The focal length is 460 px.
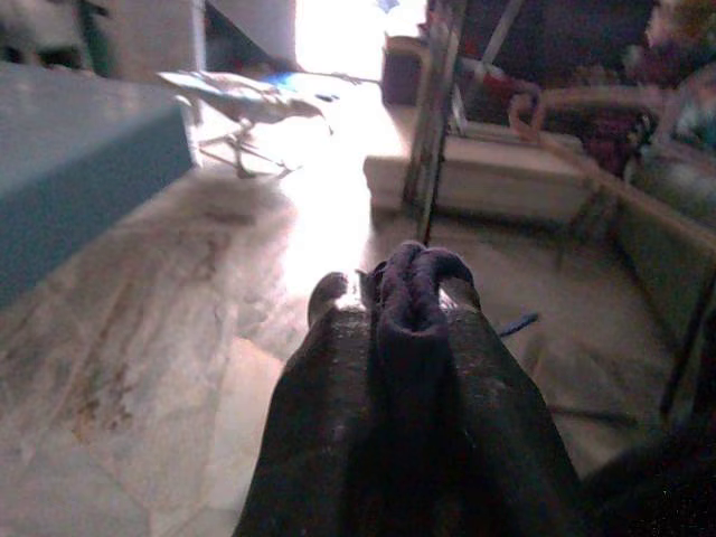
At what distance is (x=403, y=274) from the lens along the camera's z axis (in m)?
0.08

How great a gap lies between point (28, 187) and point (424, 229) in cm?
66.5

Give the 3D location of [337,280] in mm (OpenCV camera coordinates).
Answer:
(-5, 2, 87)

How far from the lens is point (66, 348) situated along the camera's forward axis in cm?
91.7

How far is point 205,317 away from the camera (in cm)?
103.0

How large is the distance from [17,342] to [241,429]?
1.671ft

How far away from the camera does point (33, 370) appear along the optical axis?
87.1 cm

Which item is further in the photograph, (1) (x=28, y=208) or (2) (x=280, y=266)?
(2) (x=280, y=266)

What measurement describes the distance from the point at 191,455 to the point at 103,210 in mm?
671

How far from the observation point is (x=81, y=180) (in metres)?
0.21

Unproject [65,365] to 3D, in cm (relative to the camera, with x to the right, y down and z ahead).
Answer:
(-58.6, 19.0, 88.7)

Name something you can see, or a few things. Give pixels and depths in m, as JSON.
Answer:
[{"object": "bunched dark cloth", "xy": [407, 337], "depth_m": 0.061}]

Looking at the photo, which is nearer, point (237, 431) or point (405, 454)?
point (405, 454)

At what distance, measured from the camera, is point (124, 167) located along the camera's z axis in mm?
237

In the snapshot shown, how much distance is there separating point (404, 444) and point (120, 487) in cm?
84.3

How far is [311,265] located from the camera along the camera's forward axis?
1.23 m

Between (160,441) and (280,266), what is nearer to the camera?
(160,441)

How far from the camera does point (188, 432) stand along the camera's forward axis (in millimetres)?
811
